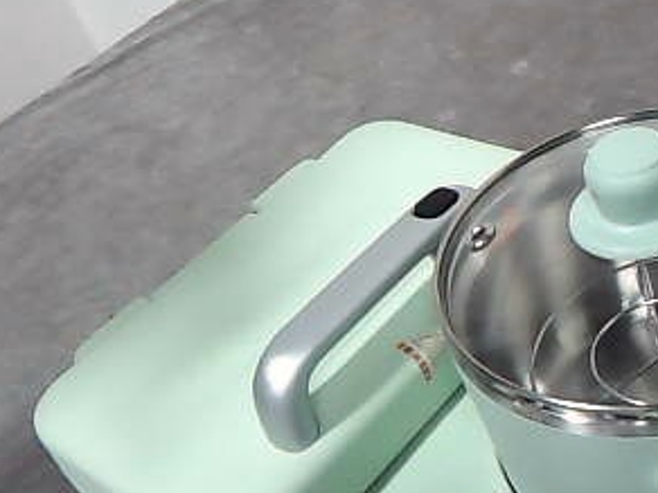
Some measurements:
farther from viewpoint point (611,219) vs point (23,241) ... point (23,241)
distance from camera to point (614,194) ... 318 mm
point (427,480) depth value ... 419 mm
